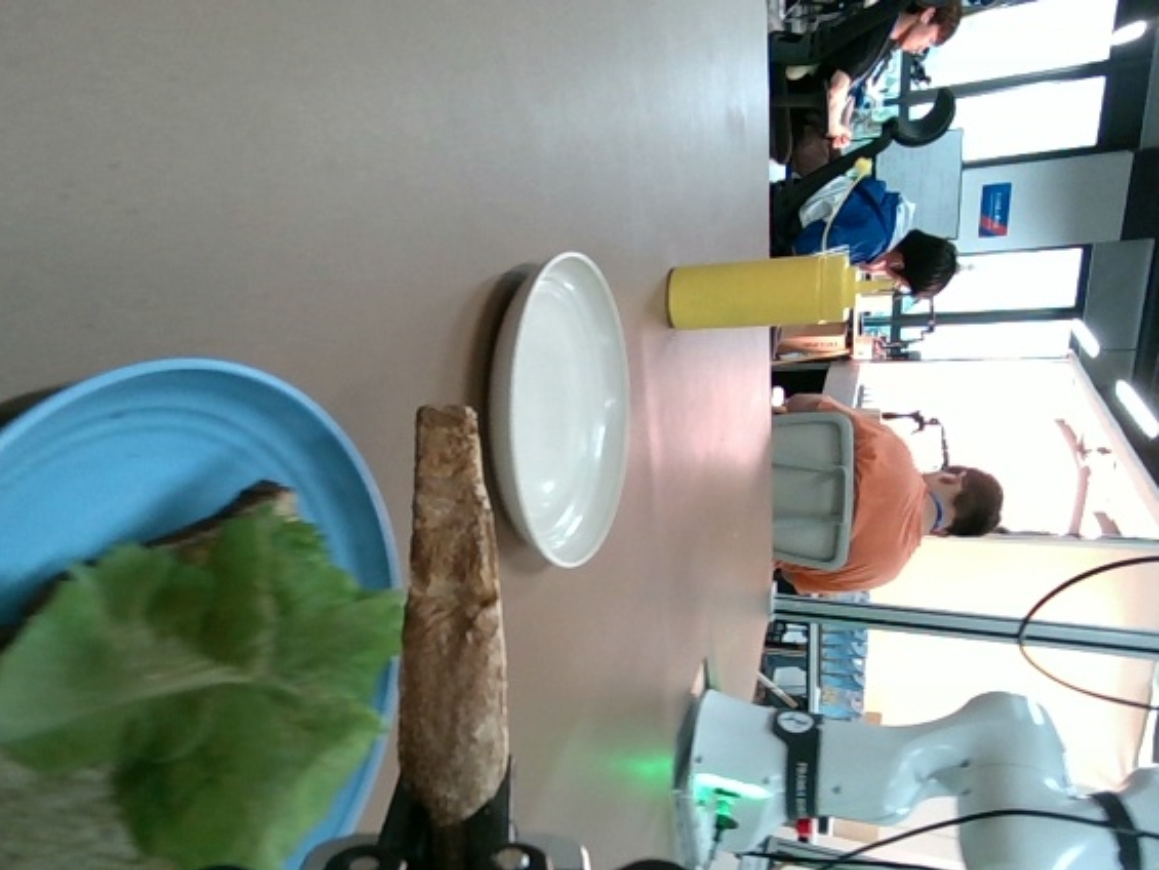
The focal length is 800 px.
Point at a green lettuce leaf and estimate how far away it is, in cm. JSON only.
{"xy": [218, 678], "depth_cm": 23.3}
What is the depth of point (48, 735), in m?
0.194
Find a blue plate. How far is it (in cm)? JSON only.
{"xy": [136, 452], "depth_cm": 24.1}
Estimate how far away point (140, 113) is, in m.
0.245
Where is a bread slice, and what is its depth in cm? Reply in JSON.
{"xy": [35, 852], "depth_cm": 20.6}
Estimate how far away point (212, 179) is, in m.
0.271
